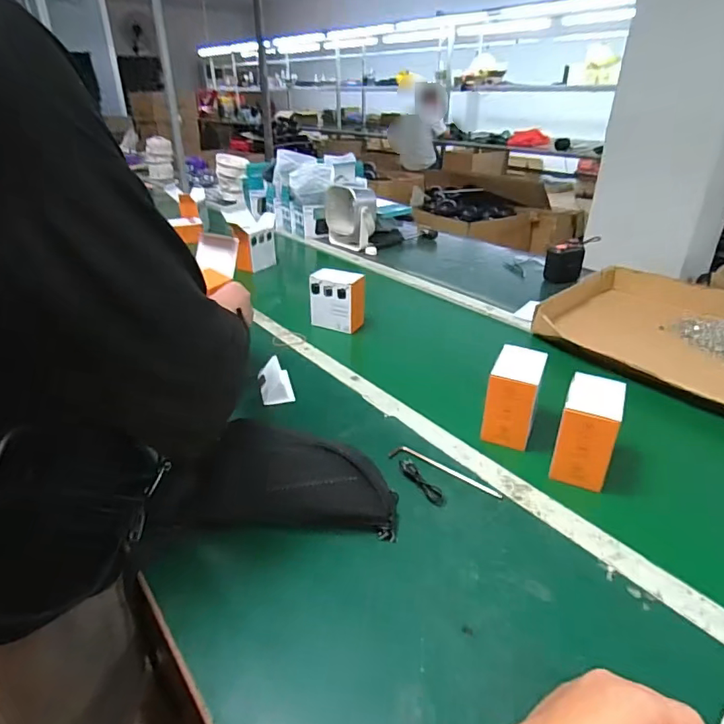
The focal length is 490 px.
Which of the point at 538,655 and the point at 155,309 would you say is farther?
the point at 155,309

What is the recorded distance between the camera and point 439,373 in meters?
1.082

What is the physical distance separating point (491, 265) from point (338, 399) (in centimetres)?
81.6

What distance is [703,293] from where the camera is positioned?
3.457 ft

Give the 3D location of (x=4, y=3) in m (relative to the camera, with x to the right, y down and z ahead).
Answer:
(-0.248, -0.248, 0.342)

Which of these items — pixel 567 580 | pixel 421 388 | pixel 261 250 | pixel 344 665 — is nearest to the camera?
pixel 344 665

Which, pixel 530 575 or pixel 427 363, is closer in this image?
pixel 530 575

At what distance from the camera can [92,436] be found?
1.583 feet

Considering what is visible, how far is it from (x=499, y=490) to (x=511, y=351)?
8.32 inches

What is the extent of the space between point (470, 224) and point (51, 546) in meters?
2.550

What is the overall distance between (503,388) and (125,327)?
1.556ft

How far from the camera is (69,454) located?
464 mm

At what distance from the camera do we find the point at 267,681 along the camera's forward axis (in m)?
0.425

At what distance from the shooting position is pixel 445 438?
0.715 meters

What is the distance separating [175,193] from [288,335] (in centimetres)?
99.9

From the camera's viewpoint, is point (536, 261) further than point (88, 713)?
Yes

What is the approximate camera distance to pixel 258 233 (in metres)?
1.359

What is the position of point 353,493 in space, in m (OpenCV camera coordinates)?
(-0.010, 0.151, 0.569)

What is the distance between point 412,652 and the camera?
0.450 metres

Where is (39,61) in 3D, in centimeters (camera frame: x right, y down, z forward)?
(-23.2, -21.6, 35.5)

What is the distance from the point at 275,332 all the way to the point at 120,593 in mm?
539

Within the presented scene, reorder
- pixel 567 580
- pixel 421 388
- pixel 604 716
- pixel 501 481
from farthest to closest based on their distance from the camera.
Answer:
pixel 421 388
pixel 501 481
pixel 567 580
pixel 604 716

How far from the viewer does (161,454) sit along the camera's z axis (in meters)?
0.558
